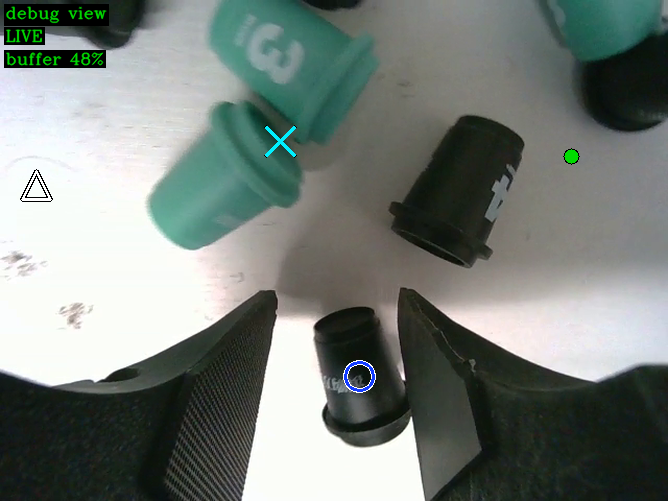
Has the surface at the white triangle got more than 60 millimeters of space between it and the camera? yes
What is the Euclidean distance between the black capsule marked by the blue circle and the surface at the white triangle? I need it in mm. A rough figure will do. 128 millimeters
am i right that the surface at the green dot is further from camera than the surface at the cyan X yes
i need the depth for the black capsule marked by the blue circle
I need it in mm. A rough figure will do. 136 millimeters
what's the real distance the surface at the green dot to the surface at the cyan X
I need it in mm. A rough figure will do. 108 millimeters
